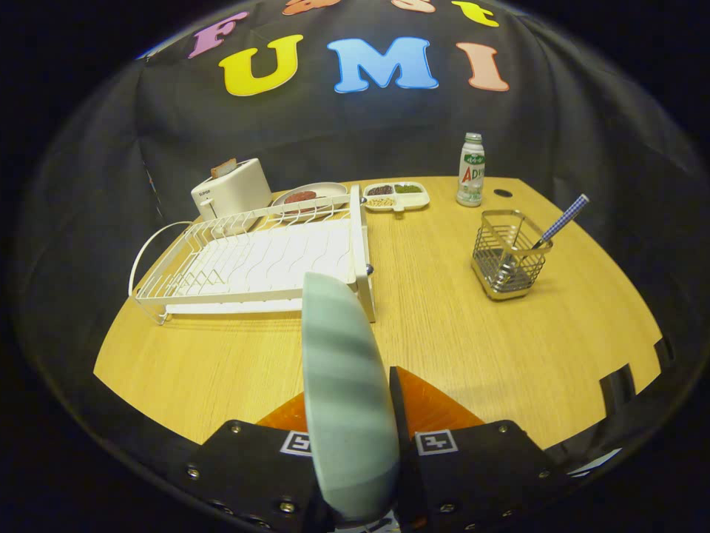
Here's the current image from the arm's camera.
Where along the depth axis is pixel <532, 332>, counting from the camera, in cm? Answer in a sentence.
The camera sees pixel <532, 332> at a depth of 22.0 centimeters.
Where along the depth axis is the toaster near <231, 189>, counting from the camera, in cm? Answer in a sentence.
The camera sees the toaster near <231, 189> at a depth of 46.1 centimeters.
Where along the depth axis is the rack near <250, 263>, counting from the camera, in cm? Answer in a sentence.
The camera sees the rack near <250, 263> at a depth of 43.0 centimeters.
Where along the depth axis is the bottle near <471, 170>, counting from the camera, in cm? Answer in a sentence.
The camera sees the bottle near <471, 170> at a depth of 44.0 centimeters.
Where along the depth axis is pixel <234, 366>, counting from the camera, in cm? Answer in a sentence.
The camera sees pixel <234, 366> at a depth of 24.7 centimeters.
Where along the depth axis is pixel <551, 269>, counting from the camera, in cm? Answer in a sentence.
The camera sees pixel <551, 269> at a depth of 29.9 centimeters.
